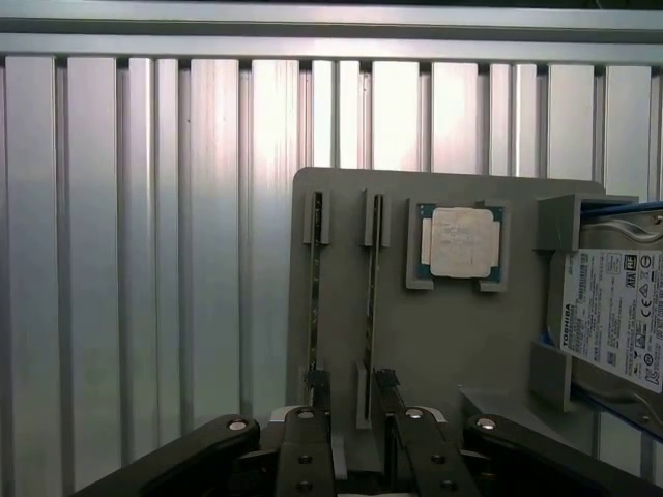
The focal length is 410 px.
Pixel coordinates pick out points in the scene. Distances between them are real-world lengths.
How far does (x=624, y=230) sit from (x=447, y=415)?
0.500 ft

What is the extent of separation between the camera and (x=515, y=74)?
0.903 feet

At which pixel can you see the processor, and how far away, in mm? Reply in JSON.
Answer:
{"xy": [463, 240], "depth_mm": 253}

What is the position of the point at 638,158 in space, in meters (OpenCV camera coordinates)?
(0.212, -0.065, 0.277)

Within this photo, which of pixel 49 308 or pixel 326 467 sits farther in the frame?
pixel 49 308

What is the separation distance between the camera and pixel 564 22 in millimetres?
275

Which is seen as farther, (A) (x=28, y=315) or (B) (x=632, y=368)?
(A) (x=28, y=315)

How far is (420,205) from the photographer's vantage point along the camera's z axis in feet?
0.83

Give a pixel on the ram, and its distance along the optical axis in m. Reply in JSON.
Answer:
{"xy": [369, 311], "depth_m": 0.252}

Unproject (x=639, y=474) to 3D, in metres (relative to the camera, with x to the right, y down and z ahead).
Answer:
(0.218, 0.156, 0.285)

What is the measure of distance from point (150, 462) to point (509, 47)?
30.7 cm

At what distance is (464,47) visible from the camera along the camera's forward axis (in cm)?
27.3

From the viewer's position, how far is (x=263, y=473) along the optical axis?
95 millimetres

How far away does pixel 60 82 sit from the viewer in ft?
0.88

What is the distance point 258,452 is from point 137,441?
0.22 m

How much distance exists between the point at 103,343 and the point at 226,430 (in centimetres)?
21.4

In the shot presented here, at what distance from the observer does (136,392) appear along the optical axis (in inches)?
10.64

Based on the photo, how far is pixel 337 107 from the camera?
0.27m

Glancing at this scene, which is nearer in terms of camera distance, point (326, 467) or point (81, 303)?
point (326, 467)
